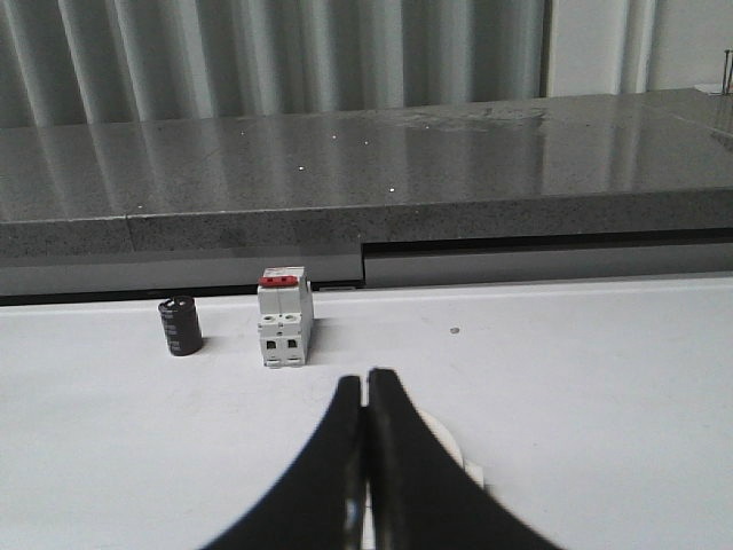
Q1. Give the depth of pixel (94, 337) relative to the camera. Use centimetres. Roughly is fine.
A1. 55 cm or so.

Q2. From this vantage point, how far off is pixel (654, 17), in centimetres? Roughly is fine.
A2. It's 98 cm away.

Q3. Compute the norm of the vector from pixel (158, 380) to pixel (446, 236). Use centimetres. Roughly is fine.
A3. I get 29 cm.

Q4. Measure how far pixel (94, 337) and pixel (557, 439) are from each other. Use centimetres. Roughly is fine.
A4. Around 43 cm, point to point.

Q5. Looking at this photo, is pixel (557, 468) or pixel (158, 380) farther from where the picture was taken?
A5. Probably pixel (158, 380).

